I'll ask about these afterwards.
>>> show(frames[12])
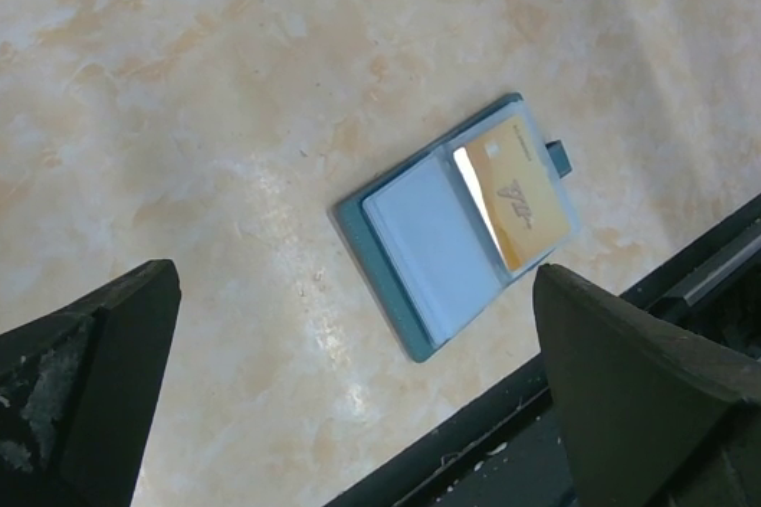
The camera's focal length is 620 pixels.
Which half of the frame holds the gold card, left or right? right
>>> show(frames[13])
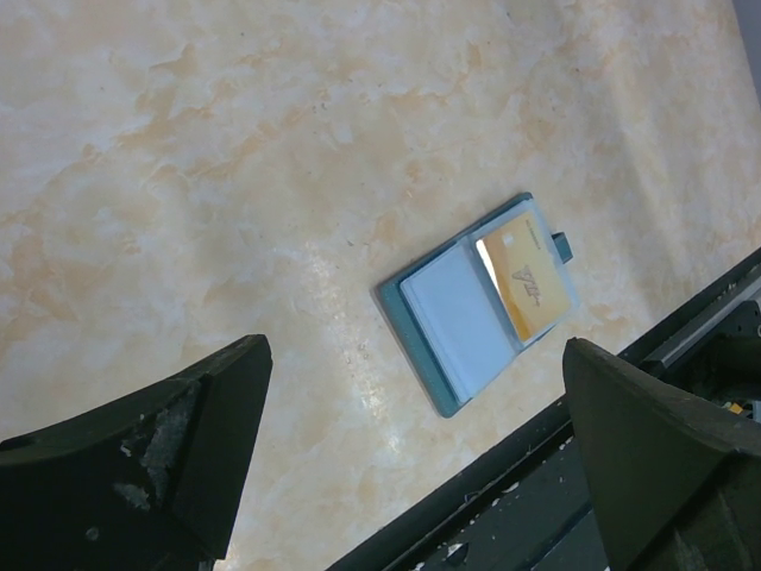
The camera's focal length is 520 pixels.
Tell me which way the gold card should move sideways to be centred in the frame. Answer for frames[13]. left
